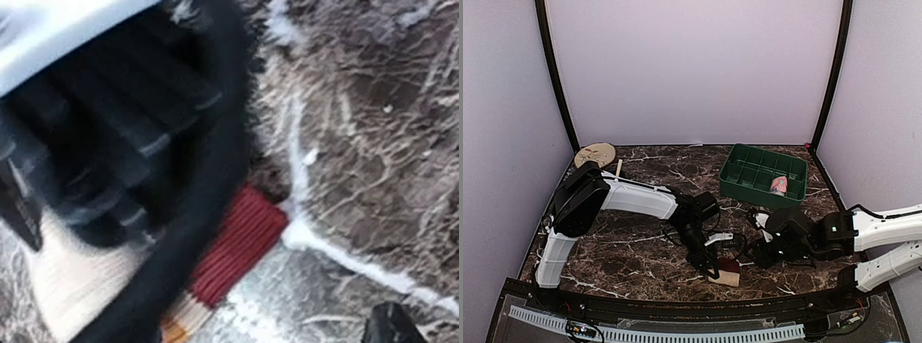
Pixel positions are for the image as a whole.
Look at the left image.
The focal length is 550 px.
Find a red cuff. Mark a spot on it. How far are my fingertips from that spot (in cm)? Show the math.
Where the fingertips would meet: at (267, 320), depth ≈ 8.1 cm
Red cuff: at (238, 241), depth ≈ 17.4 cm
Ahead = object depth - fingertip depth = 17.4 - 8.1 = 9.3 cm
Right of the fingertips ≈ -0.8 cm
Down from the fingertips ≈ 0.7 cm
Straight-line distance = √(ahead² + right² + down²) = √(9.3² + (-0.8)² + 0.7²) = 9.4 cm
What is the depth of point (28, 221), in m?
0.16
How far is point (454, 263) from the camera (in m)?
0.17
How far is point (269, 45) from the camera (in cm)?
19.0
